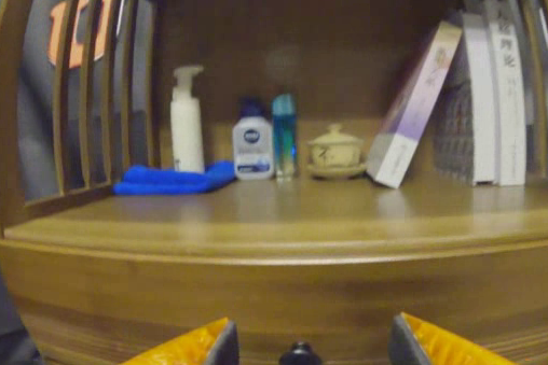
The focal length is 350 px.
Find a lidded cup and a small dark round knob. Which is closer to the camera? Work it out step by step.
Lidded cup: pixel (334, 149), depth ≈ 47.6 cm
Small dark round knob: pixel (301, 359), depth ≈ 20.1 cm
Depths: 20.1 < 47.6
Closer to the camera: small dark round knob
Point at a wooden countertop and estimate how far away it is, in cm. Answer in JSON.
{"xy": [316, 216], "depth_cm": 28.6}
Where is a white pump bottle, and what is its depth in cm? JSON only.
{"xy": [188, 121], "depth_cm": 48.7}
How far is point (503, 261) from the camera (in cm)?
20.0
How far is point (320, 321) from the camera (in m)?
0.208
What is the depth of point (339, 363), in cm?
21.0
